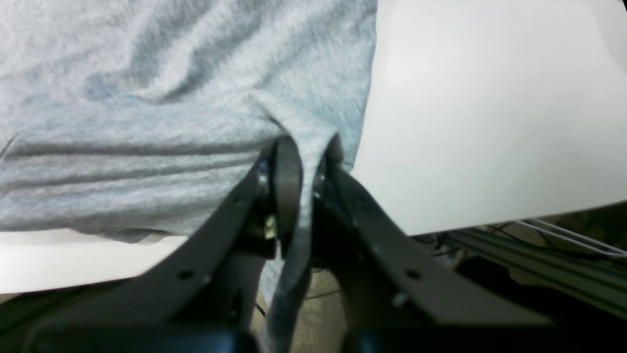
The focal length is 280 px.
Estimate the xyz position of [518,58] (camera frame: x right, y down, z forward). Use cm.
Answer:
(15.1, -8.7, 20.5)

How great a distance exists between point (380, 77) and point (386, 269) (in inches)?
6.57

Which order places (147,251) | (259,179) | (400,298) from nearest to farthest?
(400,298), (259,179), (147,251)

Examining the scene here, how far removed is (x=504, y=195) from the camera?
0.680 feet

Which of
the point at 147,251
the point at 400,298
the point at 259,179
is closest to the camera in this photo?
the point at 400,298

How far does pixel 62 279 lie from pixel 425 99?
0.276 meters

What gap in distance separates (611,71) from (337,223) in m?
0.268

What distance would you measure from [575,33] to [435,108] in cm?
12.2

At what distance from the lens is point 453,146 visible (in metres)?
0.203

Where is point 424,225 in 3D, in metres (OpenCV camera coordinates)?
(0.081, 0.035, 0.204)

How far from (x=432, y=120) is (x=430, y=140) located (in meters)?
0.014

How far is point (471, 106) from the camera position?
203 millimetres

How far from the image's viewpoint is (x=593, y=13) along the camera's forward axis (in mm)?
206

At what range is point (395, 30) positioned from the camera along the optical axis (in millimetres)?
198

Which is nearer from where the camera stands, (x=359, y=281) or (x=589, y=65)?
(x=359, y=281)

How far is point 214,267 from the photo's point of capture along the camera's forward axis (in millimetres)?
61

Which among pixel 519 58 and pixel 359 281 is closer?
pixel 359 281

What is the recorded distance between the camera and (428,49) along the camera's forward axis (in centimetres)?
20.0

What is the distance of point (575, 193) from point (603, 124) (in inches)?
2.23

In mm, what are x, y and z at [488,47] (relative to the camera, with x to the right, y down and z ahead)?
(127, -94, 203)

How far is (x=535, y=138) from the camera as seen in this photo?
8.16 inches

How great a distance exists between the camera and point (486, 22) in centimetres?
20.3

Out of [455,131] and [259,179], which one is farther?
[455,131]
